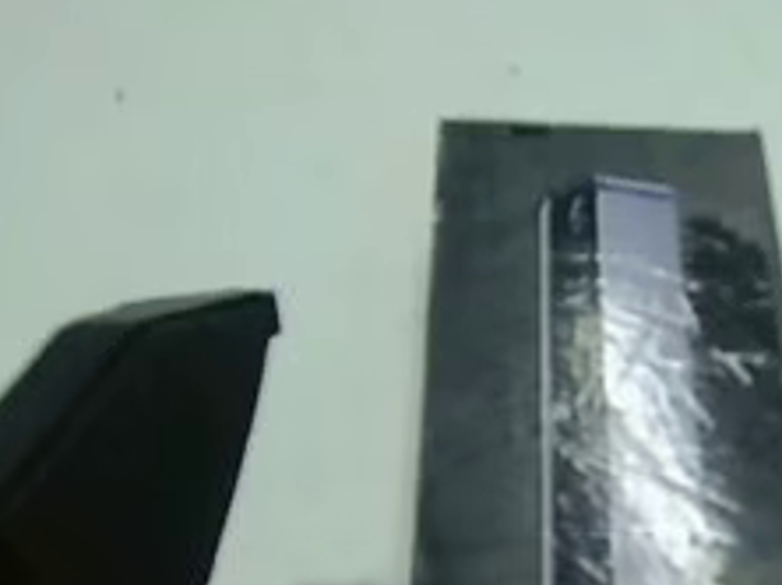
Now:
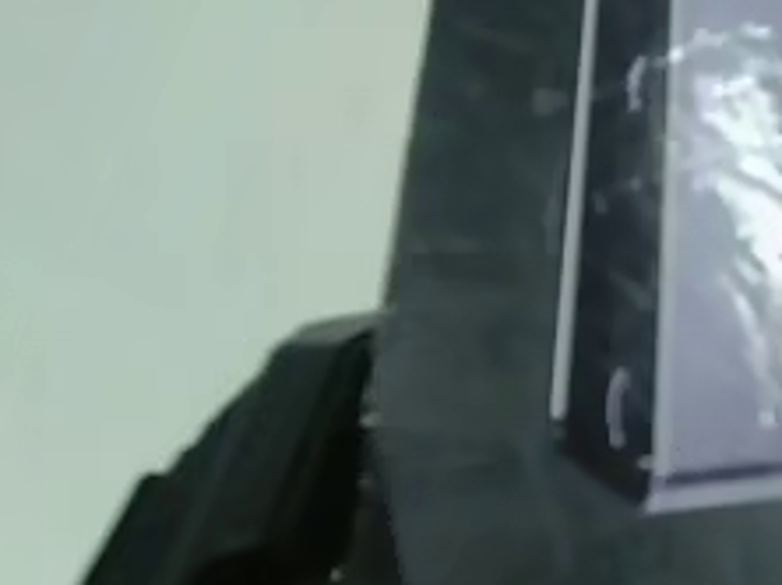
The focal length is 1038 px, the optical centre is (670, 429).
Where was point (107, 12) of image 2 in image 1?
[162, 172]
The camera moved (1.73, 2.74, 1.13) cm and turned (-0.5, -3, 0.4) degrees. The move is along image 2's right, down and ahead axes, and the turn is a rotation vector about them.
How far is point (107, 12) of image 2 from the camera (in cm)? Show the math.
Match in image 1: (162, 172)
Lens distortion: small
With the camera's turn undone = (162, 172) rotated by (0.5, 3, -0.4) degrees = (225, 172)
Parallax in y = 172 - 12 = 160 px
Pixels from centre = 172 - 429 = -257 px
Depth = (focal length * move down - pixels from centre * move ahead) / parallax = (1038 * 2.74 - (-257) * 1.13) / 160 = (2844.12 - (-290.41)) / 160 = 3134.53 / 160 = 19.6 cm
